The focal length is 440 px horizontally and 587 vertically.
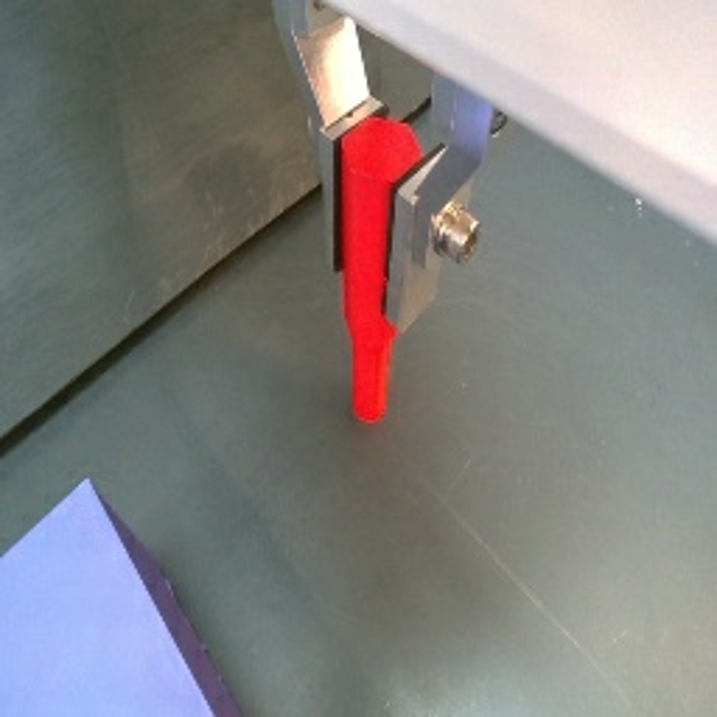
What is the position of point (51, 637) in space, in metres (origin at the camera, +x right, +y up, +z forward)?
(-0.073, -0.050, 0.106)

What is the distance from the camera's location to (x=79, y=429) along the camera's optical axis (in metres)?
0.192

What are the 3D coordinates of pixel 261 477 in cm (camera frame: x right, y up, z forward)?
(-3.7, -3.6, 18.4)

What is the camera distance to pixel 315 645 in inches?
6.11

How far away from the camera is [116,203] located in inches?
7.87

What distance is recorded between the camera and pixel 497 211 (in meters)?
0.260

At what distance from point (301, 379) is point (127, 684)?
0.390 feet

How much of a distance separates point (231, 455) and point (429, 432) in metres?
0.087

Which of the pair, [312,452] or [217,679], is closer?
[217,679]

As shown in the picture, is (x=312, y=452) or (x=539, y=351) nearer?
(x=312, y=452)

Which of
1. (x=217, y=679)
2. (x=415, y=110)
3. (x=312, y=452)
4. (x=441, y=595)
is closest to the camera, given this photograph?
(x=217, y=679)

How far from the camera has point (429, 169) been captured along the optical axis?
0.122m

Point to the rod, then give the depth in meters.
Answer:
(371, 278), 0.146 meters

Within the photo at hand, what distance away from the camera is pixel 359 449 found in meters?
0.190

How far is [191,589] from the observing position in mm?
163

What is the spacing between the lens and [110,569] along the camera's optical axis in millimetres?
113

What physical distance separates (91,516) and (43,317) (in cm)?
10.3

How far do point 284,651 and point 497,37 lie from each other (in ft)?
0.495
